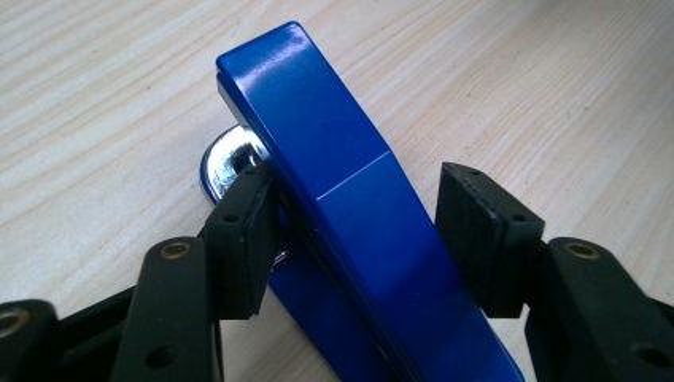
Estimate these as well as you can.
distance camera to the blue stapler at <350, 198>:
7.3 cm
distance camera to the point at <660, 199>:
15.5 cm
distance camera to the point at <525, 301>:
7.5 cm
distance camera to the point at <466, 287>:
8.1 cm
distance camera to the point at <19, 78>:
12.8 cm
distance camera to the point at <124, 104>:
13.1 cm
